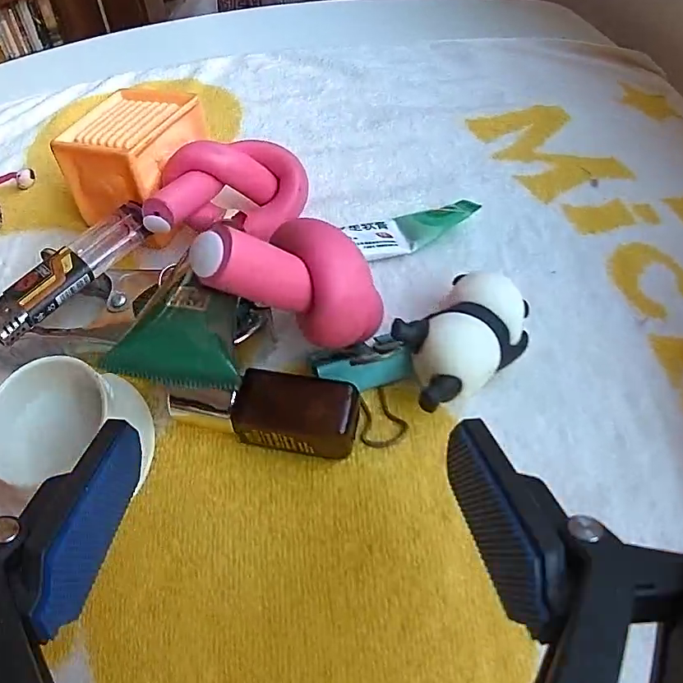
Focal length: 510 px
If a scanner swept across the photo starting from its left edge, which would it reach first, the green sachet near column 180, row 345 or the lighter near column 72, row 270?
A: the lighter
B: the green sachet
A: the lighter
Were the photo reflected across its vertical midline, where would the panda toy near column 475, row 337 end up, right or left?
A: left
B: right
A: left
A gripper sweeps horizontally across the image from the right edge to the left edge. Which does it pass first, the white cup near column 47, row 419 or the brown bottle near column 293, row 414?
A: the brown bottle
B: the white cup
A: the brown bottle
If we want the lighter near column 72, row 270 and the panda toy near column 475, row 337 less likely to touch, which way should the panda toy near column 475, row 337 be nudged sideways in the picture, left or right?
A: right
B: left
A: right
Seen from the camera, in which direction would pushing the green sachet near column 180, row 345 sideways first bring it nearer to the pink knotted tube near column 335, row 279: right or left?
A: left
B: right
B: right
